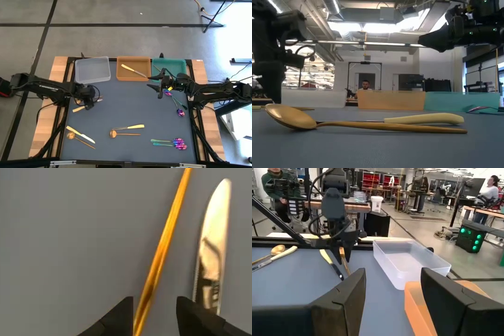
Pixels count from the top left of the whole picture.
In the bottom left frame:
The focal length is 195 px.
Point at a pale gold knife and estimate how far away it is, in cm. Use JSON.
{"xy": [212, 250], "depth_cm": 11.9}
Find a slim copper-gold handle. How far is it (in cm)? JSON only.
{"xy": [162, 250], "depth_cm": 12.1}
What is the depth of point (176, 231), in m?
0.120
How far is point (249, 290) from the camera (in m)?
0.121
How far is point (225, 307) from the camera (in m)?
0.122
